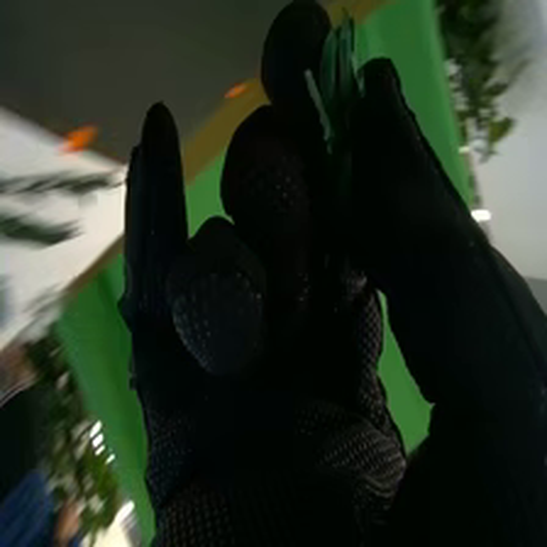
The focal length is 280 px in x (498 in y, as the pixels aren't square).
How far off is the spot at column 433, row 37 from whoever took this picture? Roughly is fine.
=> I'd estimate 1.28m.
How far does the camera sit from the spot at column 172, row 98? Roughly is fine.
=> Depth: 0.26m.
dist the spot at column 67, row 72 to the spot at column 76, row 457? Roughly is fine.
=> About 3.14m.
